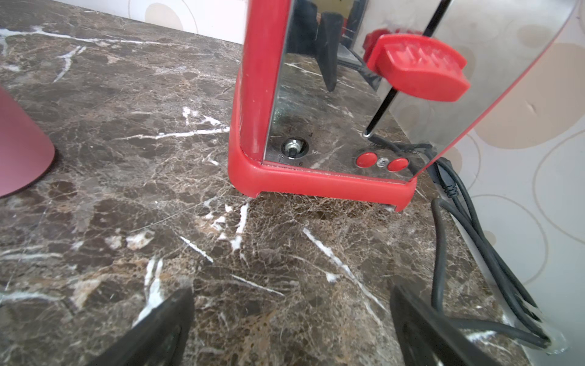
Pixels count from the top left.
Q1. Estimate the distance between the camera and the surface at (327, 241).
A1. 18.1 cm

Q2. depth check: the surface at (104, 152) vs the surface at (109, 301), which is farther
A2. the surface at (104, 152)

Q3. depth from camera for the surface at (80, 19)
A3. 27.0 cm

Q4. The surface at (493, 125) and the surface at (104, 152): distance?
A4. 43.0 cm

